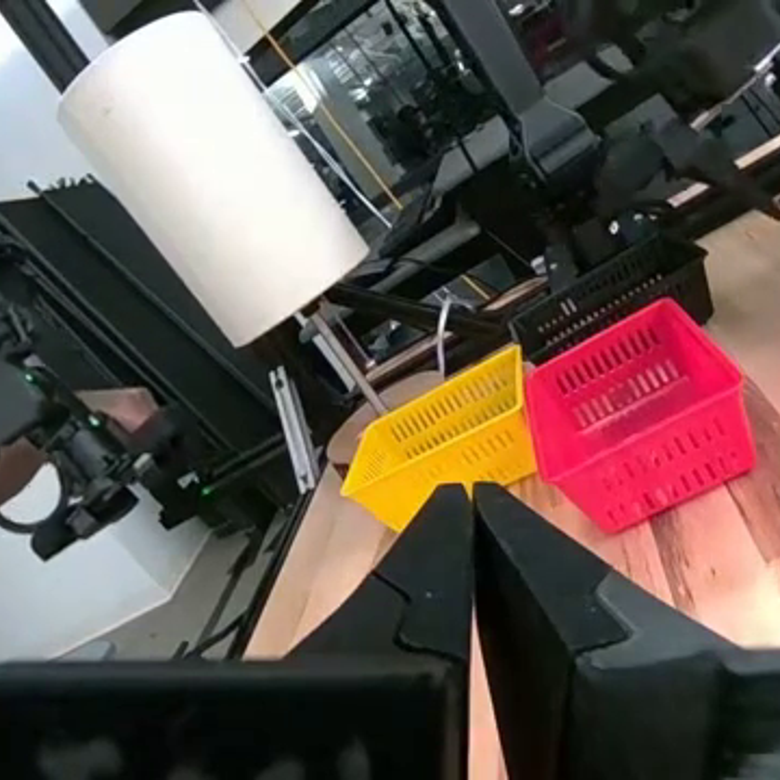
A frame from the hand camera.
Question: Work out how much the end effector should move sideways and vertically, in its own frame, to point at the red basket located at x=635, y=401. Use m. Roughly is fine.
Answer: 0.15 metres to the right / 0.12 metres down

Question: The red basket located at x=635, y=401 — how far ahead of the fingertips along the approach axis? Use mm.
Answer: about 363 millimetres

